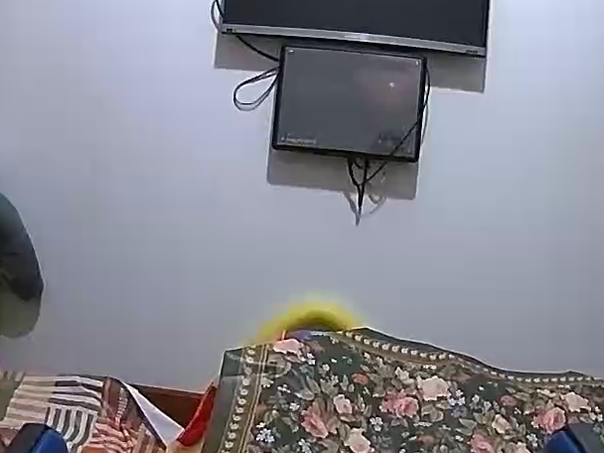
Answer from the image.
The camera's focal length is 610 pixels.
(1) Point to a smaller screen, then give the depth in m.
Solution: (350, 103), 1.6 m
